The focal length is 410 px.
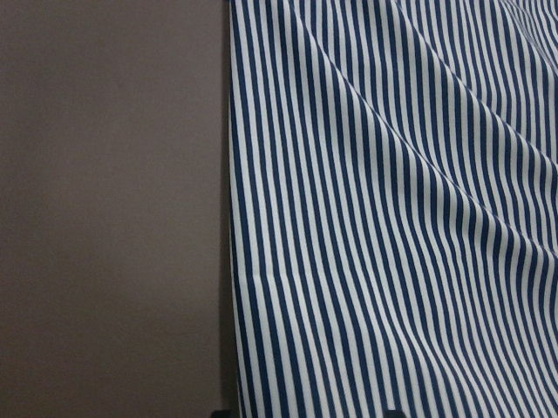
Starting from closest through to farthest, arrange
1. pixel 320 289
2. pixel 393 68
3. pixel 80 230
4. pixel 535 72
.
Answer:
pixel 80 230, pixel 320 289, pixel 393 68, pixel 535 72

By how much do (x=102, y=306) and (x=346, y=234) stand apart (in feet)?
0.384

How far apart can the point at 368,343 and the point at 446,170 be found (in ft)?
0.368

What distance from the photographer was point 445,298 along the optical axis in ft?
0.711

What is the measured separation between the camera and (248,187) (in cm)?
19.5

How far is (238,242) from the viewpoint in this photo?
0.615 ft

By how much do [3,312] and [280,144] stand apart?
0.456 ft

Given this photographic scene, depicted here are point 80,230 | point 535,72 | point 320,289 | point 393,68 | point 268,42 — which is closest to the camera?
point 80,230

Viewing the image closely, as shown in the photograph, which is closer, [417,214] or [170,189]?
[170,189]

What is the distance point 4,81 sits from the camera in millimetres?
178

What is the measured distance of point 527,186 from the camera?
24.9 cm

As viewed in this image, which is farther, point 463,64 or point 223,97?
point 463,64

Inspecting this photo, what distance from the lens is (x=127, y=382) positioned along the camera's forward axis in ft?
0.534

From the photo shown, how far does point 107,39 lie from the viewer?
0.195m

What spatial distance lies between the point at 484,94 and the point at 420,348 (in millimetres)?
163

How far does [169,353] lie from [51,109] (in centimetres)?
11.9

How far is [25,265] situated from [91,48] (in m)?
0.104

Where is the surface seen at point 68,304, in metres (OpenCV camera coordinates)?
(-0.085, 0.038, 0.164)

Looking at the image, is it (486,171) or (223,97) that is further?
(486,171)

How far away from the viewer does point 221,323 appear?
17.9 centimetres

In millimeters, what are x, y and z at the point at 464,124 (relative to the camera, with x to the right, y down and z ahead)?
(110, -52, 242)

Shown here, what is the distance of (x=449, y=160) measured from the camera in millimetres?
239

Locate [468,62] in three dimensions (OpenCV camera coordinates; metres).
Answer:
(0.121, -0.095, 0.258)
